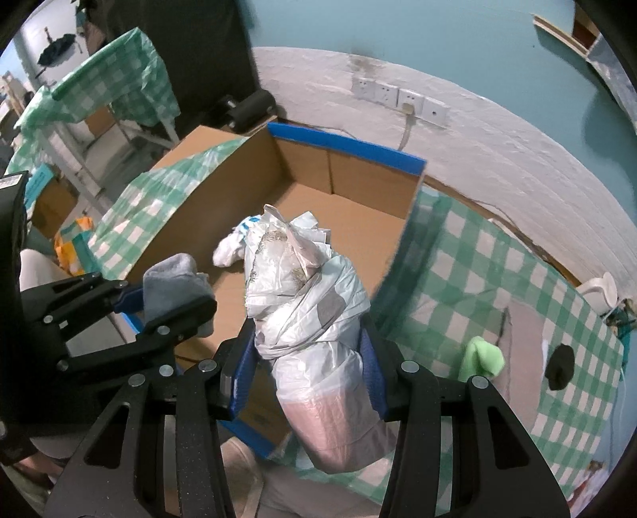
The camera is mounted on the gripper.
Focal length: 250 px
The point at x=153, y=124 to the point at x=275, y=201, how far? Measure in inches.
24.7 in.

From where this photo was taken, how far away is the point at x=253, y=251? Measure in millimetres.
111 mm.

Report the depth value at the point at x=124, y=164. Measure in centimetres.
115.2 cm.

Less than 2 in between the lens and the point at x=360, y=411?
Nope.

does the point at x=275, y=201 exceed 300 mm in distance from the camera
Yep.

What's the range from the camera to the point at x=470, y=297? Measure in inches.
10.5 in.

